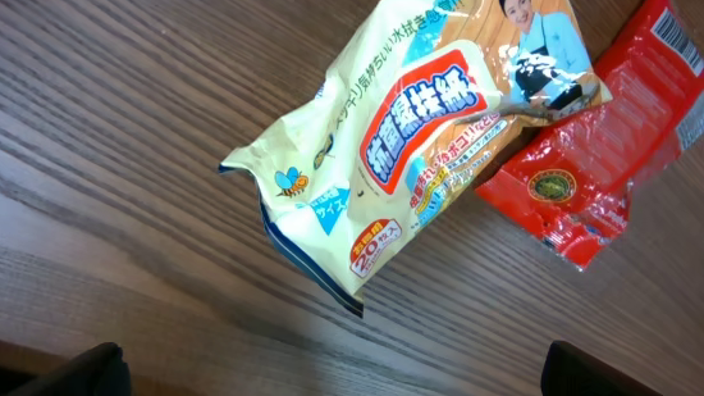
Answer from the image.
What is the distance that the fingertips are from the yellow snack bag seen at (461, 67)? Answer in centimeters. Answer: 17.2
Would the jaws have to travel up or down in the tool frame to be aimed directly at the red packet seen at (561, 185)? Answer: down
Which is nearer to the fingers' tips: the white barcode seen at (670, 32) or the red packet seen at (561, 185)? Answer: red packet
